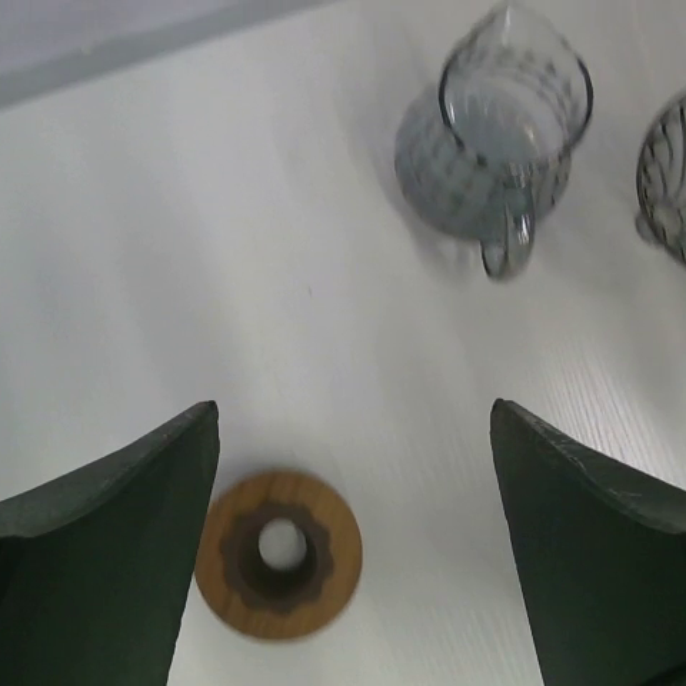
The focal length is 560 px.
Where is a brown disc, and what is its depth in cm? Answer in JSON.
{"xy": [267, 603], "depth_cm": 32.5}
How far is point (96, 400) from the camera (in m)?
0.355
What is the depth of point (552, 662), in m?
0.105
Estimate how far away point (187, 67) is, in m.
0.367
